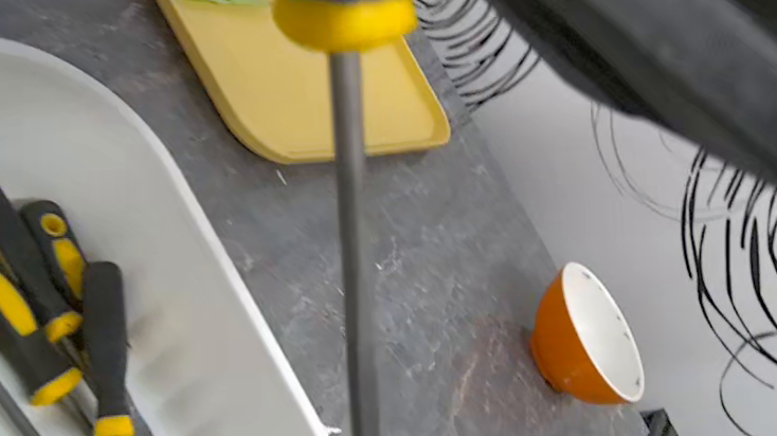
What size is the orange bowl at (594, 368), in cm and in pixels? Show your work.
True span ≈ 10.0 cm
Edges: (551, 283), (612, 404)
Span in the image = √((612 − 551)² + (404 − 283)²) = 136 px
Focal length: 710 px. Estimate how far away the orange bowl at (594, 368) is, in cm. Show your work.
Depth = focal length × true span ÷ span in the image = 710 × 10.0 ÷ 136 = 52.2 cm
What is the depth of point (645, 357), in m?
0.778
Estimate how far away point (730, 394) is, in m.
0.753
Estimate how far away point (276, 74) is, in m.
0.463
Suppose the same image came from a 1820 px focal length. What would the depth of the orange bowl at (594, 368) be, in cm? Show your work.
Depth = focal length × true span ÷ span in the image = 1820 × 10.0 ÷ 136 = 133.8 cm
